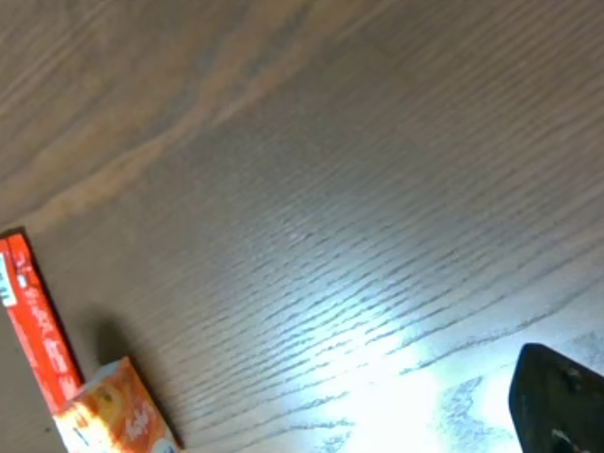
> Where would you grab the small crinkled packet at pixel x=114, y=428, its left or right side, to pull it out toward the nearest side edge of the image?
left
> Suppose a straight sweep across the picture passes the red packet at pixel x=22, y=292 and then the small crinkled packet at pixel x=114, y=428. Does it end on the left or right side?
right
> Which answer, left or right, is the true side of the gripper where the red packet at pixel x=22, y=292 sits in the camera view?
left
